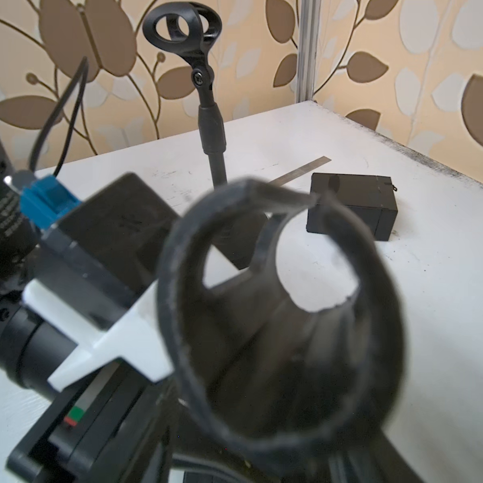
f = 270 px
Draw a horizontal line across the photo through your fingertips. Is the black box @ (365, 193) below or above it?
above
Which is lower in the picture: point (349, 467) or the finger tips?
point (349, 467)
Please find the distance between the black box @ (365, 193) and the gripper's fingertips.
11.7 in
